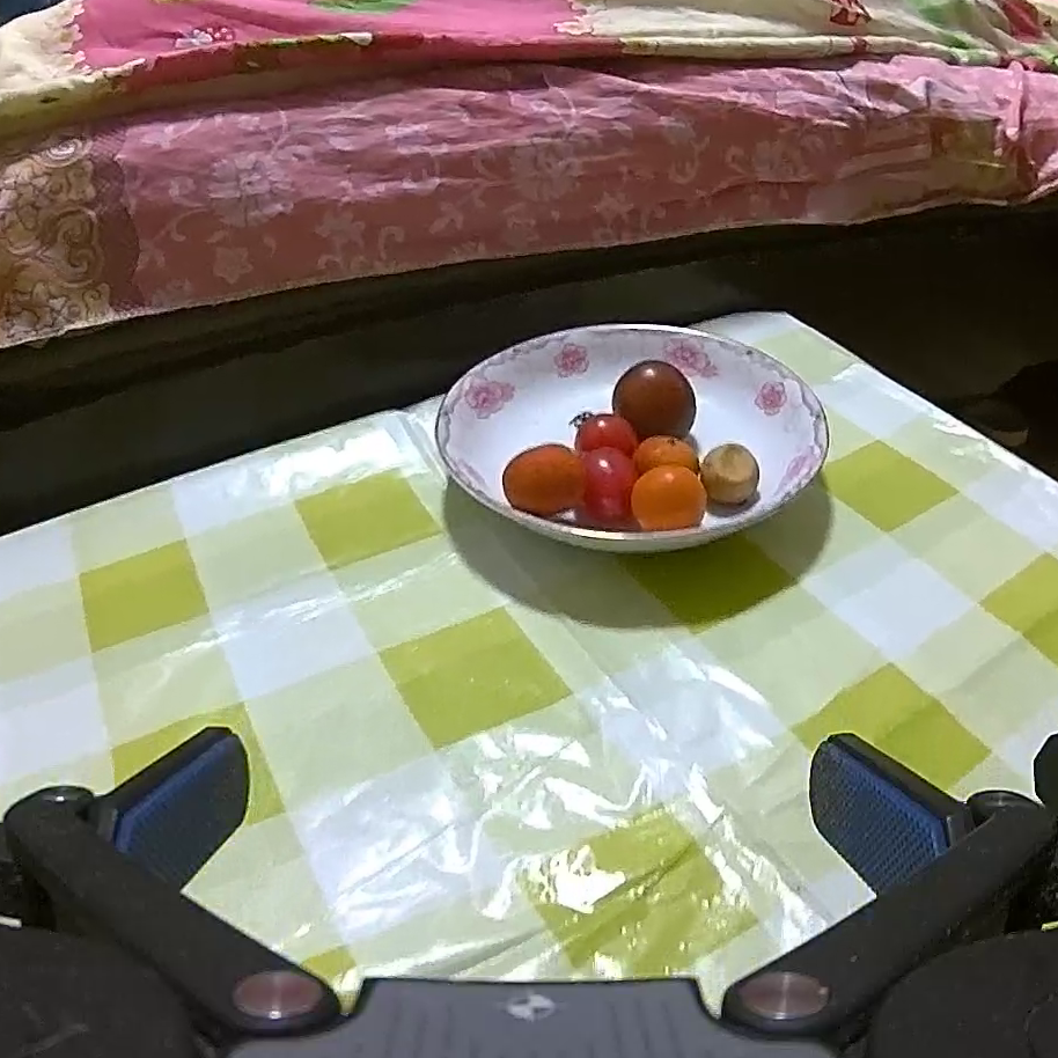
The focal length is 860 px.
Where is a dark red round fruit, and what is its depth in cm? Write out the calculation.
Pixel: (653, 396)
Edge pixels: (612, 399), (696, 399)
Size in the image = 696 - 612 = 84 px
Actual size ≈ 4.1 cm
Distance from the camera = focal length × actual size / size in the image = 860 × 4.1 / 84 = 42.0 cm
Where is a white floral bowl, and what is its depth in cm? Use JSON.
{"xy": [778, 413], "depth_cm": 41.8}
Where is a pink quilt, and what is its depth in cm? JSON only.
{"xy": [523, 118], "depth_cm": 44.8}
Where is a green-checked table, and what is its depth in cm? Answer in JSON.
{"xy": [408, 639], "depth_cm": 34.2}
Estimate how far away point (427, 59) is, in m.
0.44
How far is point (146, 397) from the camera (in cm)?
41.9
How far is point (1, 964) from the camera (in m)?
0.06
